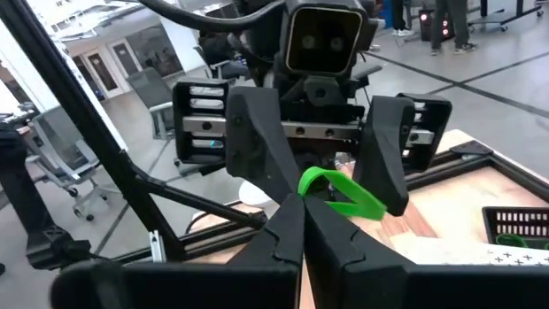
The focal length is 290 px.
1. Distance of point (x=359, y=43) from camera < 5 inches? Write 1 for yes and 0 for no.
0
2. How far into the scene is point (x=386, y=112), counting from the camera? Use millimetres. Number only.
172
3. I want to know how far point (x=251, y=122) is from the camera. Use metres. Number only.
0.165
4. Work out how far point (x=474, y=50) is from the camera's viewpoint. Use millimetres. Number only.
3662
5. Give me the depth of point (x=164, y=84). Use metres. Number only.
3.119
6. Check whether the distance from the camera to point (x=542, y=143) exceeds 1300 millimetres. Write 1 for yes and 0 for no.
1
